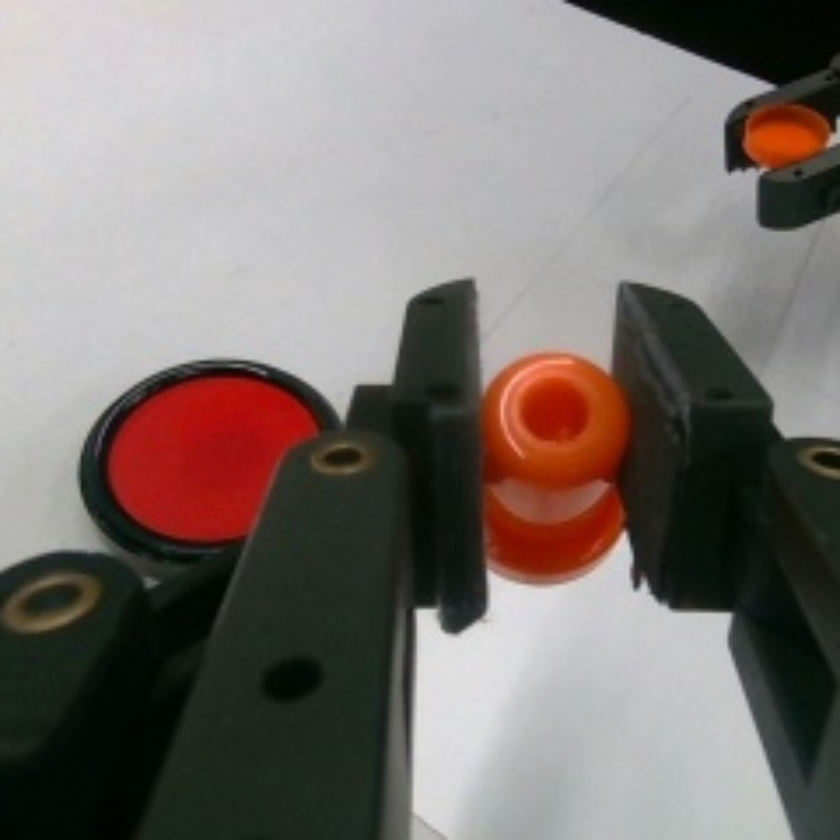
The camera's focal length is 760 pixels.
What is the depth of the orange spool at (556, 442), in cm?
10.7
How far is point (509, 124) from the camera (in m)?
0.366
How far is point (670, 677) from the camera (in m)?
0.200
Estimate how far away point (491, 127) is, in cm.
36.1
